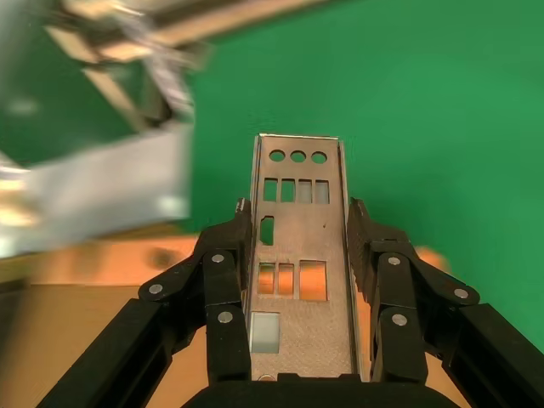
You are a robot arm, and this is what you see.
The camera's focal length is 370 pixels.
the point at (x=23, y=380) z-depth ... 332mm.
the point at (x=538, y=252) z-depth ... 342mm.
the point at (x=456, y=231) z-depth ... 376mm.
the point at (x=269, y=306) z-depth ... 152mm.
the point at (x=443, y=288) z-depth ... 109mm.
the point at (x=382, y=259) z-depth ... 120mm.
